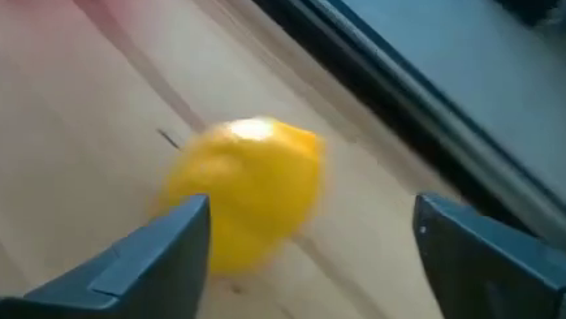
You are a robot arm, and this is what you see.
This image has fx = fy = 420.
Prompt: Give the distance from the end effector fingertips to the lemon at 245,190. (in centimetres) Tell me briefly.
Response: 3.6 cm, roughly.

